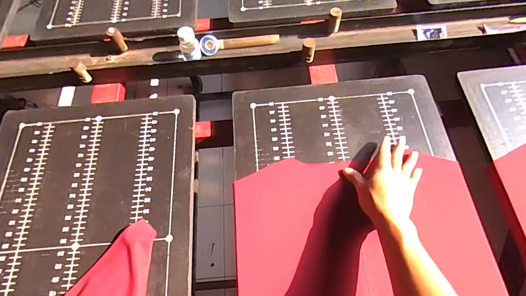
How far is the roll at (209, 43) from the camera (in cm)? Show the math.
Endpoints: (209, 34), (209, 56)
Real size ~ 4.8 cm
Apparent size = 56 - 34 = 22 px
Focal length ~ 310 px
Depth = focal length * real size / apparent size = 310 * 4.8 / 22 = 67.6 cm
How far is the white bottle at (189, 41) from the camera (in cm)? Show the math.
Endpoints: (185, 26), (192, 60)
Real size ~ 7.4 cm
Apparent size = sqrt((192 - 185)**2 + (60 - 26)**2) = 35 px
Depth = focal length * real size / apparent size = 310 * 7.4 / 35 = 65.5 cm
